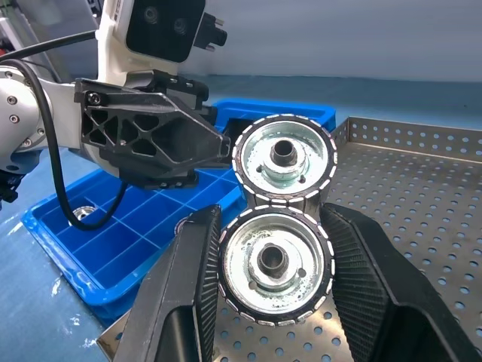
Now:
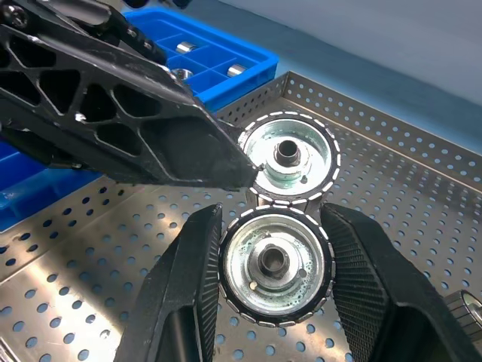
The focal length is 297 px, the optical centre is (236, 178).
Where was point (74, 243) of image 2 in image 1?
hidden
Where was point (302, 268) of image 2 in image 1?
moved
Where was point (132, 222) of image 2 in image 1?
hidden
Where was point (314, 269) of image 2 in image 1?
moved
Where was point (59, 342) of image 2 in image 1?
out of view
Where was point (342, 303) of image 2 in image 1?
on the gripper
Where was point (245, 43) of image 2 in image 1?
[301, 105]
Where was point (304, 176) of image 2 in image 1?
moved
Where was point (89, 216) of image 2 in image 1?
hidden
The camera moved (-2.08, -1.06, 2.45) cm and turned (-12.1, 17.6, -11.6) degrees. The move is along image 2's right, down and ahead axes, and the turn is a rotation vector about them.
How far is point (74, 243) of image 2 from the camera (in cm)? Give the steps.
Same point in image 1: hidden, so can't triangulate
Estimated depth ~ 24.4 cm
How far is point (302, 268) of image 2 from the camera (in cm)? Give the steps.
Same point in image 1: it moved, so can't triangulate
Estimated depth ~ 8.6 cm
